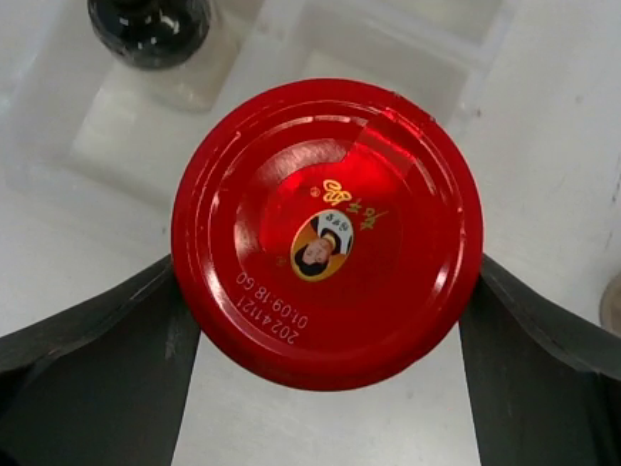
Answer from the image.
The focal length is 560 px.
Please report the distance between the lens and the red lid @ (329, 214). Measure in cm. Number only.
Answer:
12
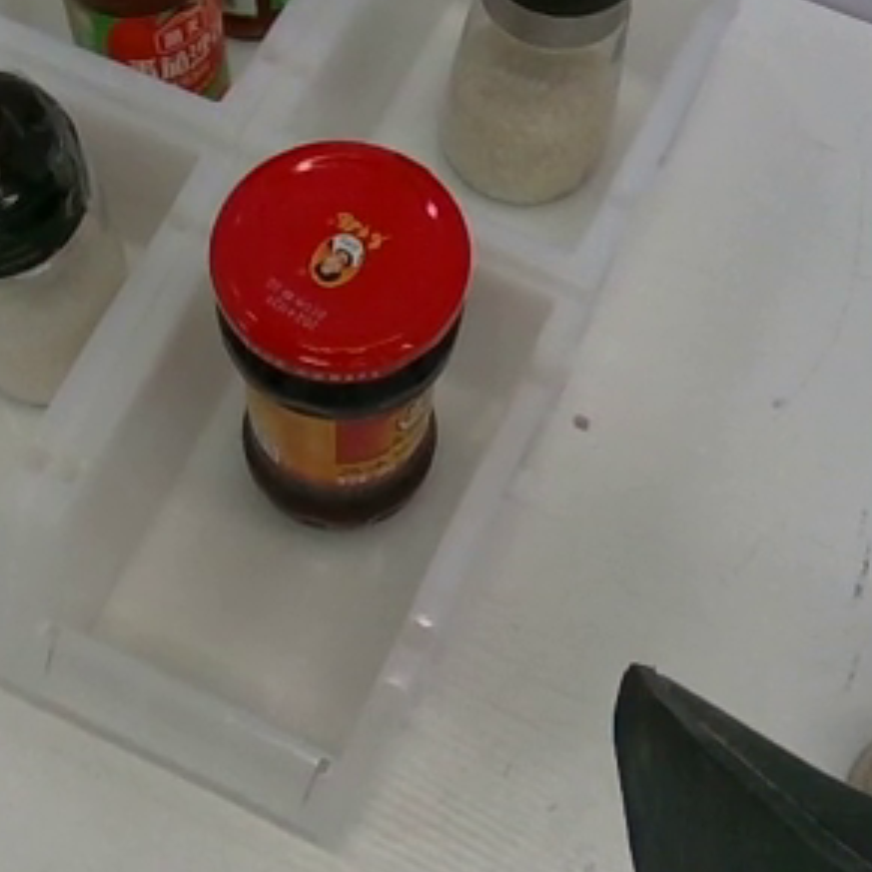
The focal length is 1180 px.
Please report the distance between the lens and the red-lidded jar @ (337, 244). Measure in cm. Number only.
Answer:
29
